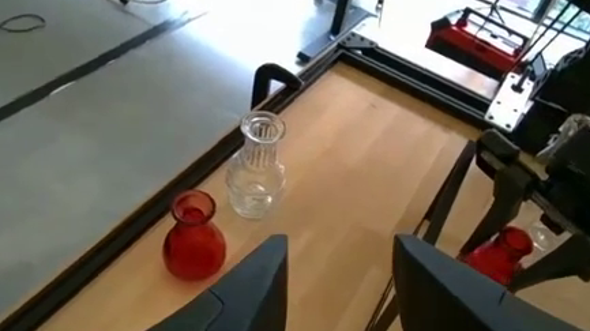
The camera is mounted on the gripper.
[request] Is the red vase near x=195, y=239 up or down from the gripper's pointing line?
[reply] down
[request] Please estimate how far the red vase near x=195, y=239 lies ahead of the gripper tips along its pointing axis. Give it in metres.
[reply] 0.307 m
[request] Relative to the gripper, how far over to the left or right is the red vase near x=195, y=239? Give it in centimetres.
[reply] left: 11.7 cm
